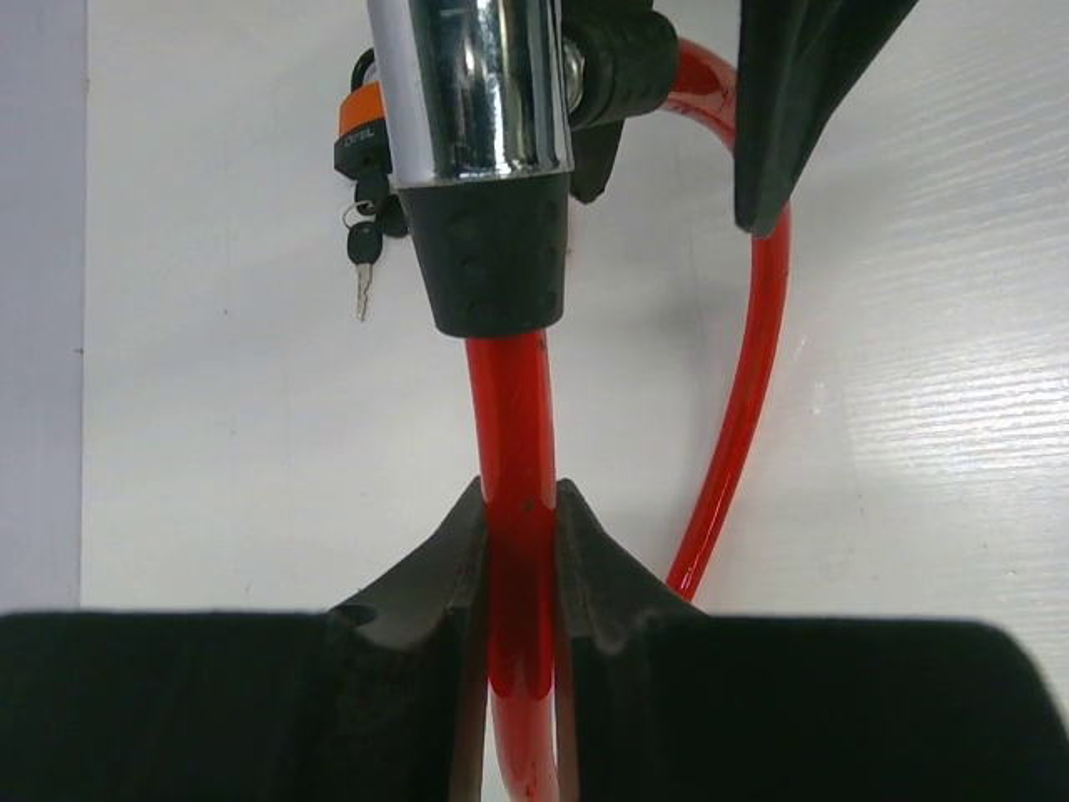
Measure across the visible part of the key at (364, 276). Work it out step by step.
Physical size ≈ 5.3 cm
Edge pixels: (364, 221), (364, 318)
Size in the image = 318 - 221 = 97 px
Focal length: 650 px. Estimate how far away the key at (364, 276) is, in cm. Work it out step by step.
Distance from the camera = focal length * physical size / size in the image = 650 * 5.3 / 97 = 35.5 cm
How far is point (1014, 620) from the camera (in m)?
0.208
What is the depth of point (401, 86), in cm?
8.3
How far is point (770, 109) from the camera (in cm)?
12.0
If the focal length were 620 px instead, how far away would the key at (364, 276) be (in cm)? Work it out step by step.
Distance from the camera = focal length * physical size / size in the image = 620 * 5.3 / 97 = 33.9 cm
